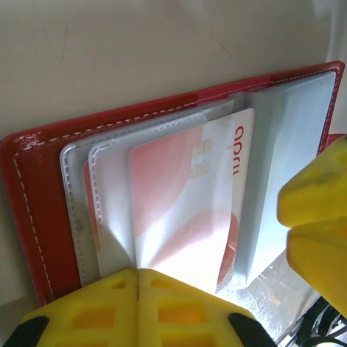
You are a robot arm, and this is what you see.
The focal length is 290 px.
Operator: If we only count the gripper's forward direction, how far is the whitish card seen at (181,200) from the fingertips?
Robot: About 1.1 cm, forward only.
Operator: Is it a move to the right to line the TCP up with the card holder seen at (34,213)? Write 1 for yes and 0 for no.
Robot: 0
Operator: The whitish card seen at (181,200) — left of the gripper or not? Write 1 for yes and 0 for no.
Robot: 0
